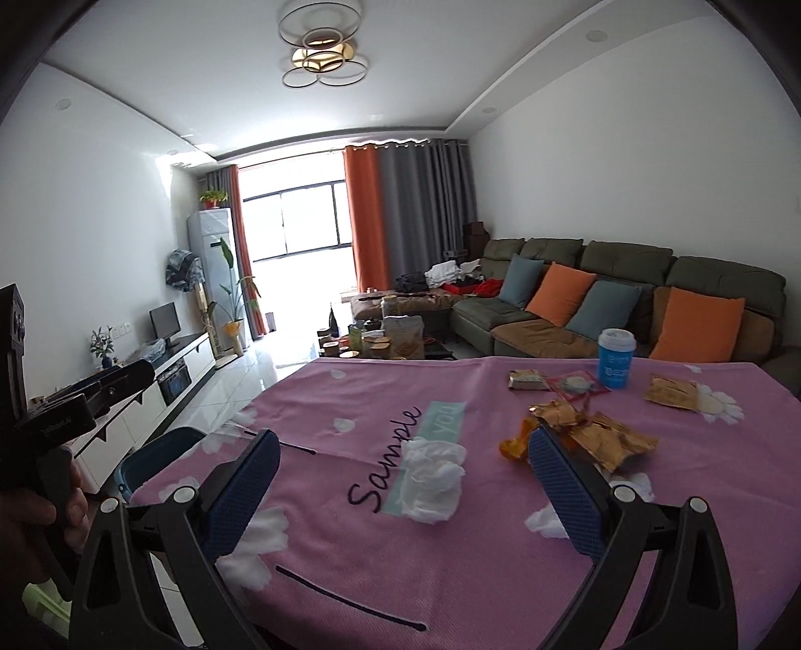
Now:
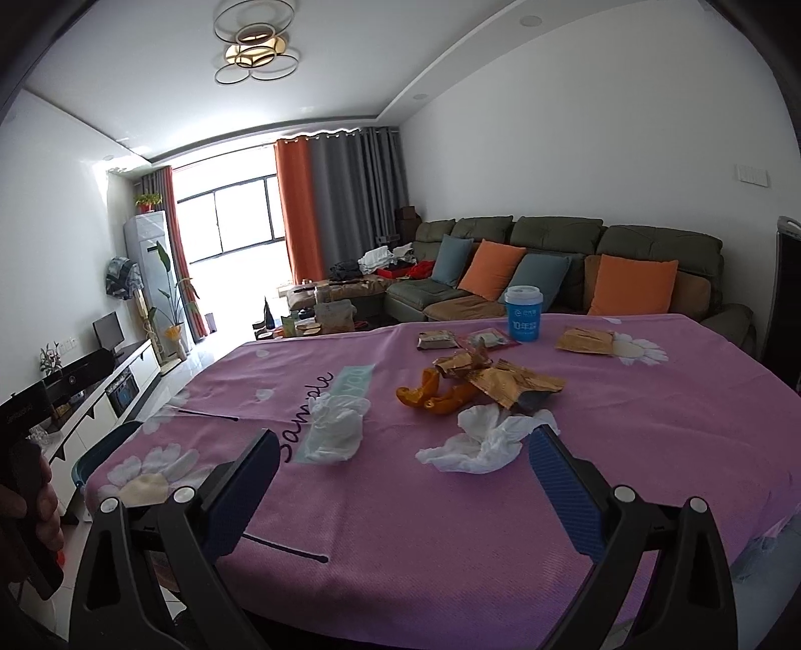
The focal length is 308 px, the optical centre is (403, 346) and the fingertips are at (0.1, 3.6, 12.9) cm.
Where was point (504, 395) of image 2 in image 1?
[608, 458]
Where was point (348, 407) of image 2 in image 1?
[447, 458]
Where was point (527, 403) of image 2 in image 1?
[625, 465]
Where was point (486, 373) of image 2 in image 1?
[591, 431]
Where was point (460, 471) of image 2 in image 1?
[563, 538]
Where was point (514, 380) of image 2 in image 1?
[619, 443]
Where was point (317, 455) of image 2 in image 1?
[416, 513]
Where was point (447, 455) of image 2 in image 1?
[553, 521]
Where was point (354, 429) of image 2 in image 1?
[453, 483]
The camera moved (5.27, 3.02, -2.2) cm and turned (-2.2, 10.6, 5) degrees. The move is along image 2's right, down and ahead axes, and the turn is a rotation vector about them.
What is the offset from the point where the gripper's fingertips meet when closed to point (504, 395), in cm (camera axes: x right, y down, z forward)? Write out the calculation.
Same point in image 1: (608, 458)
Lens distortion: too large to triangulate
Depth by eye ≈ 26.8 cm
Right of the camera ≈ 9.2 cm
Down from the camera ≈ 4.5 cm
Offset = (right, down, depth) − fingertips = (9.2, 4.5, 26.8) − (0.1, 3.6, 12.9) = (9.1, 0.9, 13.9) cm
Between the fingers? no
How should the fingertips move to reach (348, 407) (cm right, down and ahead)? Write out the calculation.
Same point in image 1: (447, 458)
Lens distortion: too large to triangulate
Depth by eye ≈ 30.8 cm
Right of the camera = (x − centre x) × depth ÷ focal length = (348 − 403) × 30.8 ÷ 308 = -5.5 cm
Down from the camera = (y − centre y) × depth ÷ focal length = (407 − 346) × 30.8 ÷ 308 = 6.1 cm
Offset = (right, down, depth) − fingertips = (-5.5, 6.1, 30.8) − (0.1, 3.6, 12.9) = (-5.6, 2.5, 17.9) cm
Between the fingers? no
